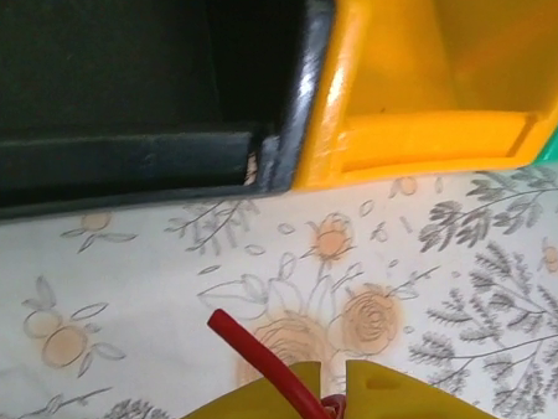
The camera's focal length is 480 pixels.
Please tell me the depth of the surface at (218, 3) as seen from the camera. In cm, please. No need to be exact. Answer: 18 cm.
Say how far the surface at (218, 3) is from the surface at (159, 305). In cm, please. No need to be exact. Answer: 11 cm.
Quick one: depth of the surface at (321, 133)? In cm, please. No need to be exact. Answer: 15 cm.
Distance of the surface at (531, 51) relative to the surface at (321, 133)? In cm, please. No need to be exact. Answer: 11 cm.
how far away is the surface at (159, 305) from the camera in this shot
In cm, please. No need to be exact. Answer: 17 cm.
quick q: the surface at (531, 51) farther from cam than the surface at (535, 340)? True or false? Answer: False.
